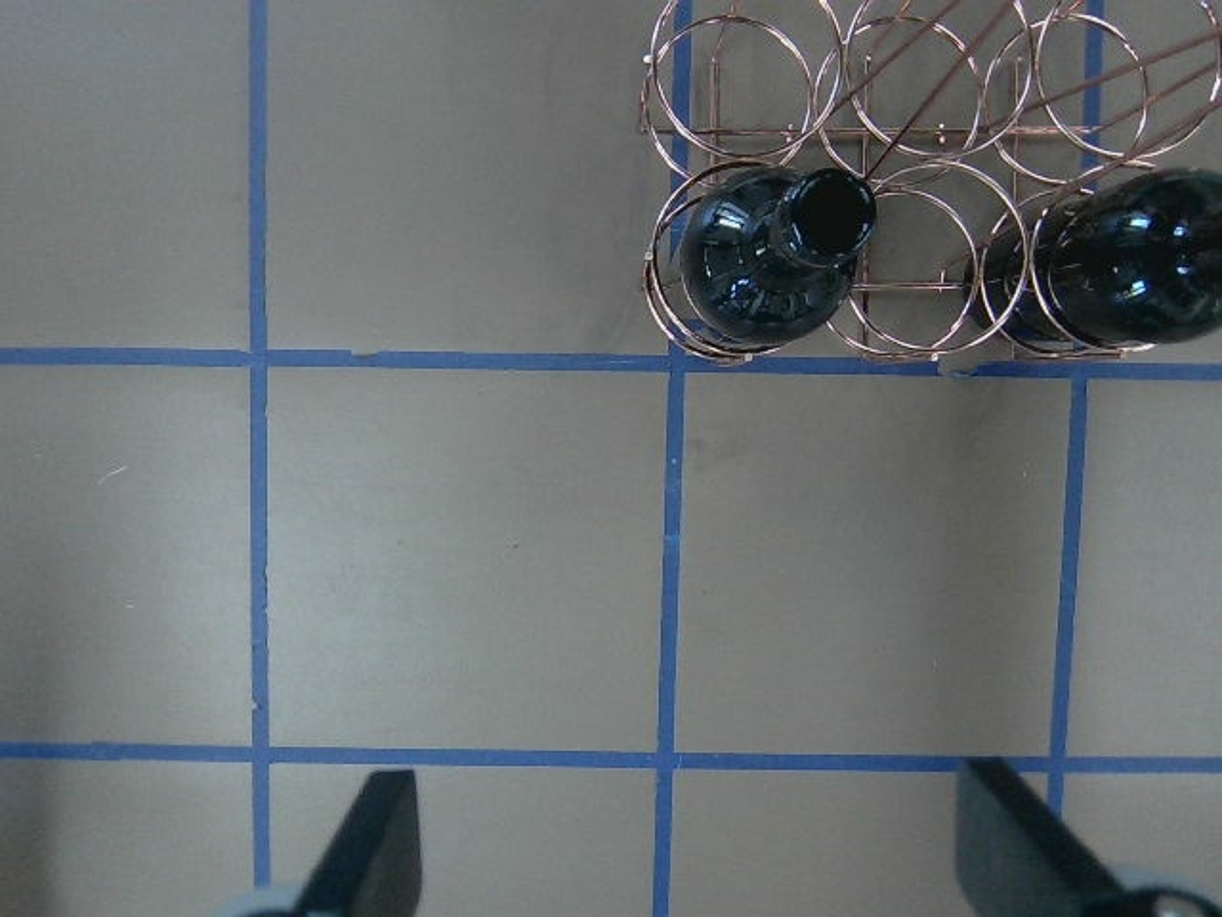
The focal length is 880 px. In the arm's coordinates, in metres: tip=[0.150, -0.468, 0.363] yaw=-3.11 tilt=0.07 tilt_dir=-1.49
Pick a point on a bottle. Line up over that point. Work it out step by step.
Bottle: at (783, 291)
Spot straight below the gripper: (640, 544)
Gap right in the picture ≈ 0.053 m
Gap up in the picture ≈ 0.118 m
Picture right, in the arm's axes = (cos(yaw), sin(yaw)) = (cos(-3.11), sin(-3.11)) = (-1.000, -0.032)
Picture up, in the arm's axes = (-sin(yaw), cos(yaw)) = (0.032, -1.000)
Move = gap right × picture right + gap up × picture up = 0.053 × (-1.000, -0.032) + 0.118 × (0.032, -1.000) = (-0.049, -0.120) m
Target = tip + move = (0.150, -0.468) + (-0.049, -0.120) = (0.101, -0.588) m
Length of the move = √((-0.049)² + (-0.120)²) = 0.130 m
Lined up already (within 0.02 m)? 0.130 ≥ 0.02, so no
